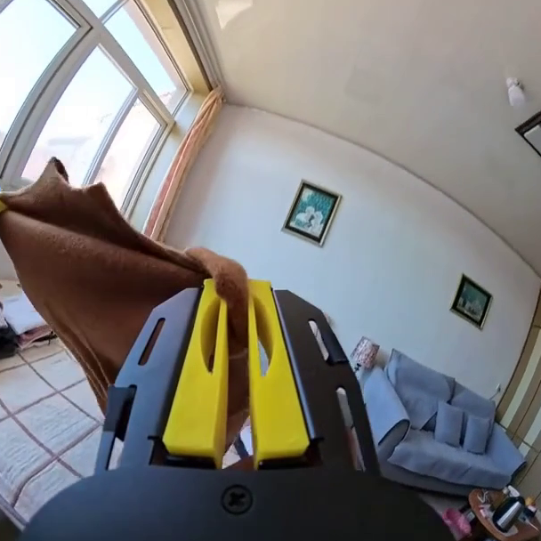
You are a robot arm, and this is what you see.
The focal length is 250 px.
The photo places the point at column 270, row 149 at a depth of 2.83 meters.
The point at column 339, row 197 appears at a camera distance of 2.75 meters.
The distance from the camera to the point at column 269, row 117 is 2.87 meters.
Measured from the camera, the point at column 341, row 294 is 2.63 meters away.
